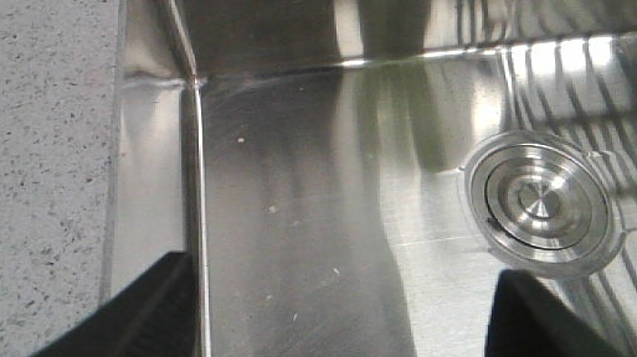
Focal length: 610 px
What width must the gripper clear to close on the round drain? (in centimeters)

11.4

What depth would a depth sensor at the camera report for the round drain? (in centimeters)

50.6

